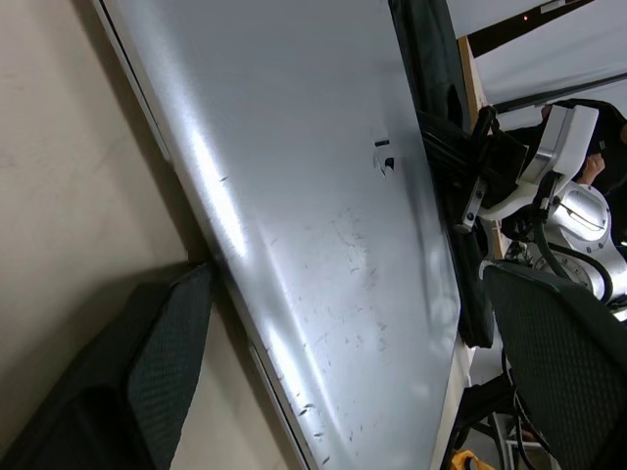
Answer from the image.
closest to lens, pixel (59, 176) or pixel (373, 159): Pixel (59, 176)
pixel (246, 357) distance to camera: 101 mm
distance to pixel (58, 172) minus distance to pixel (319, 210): -45 mm
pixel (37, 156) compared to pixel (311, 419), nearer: Pixel (37, 156)
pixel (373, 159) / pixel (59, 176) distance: 122 mm
